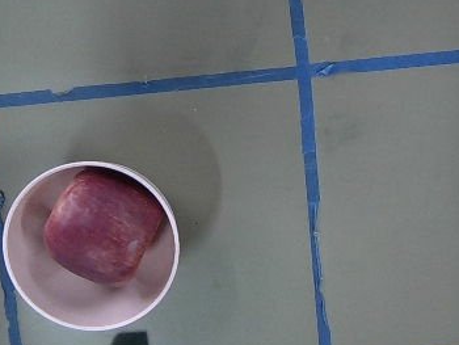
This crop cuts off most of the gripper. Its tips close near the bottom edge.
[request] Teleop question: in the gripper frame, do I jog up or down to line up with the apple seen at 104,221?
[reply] down
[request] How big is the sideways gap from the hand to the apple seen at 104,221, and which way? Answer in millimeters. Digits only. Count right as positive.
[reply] -140
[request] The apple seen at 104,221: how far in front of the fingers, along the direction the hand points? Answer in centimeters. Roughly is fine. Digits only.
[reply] 26
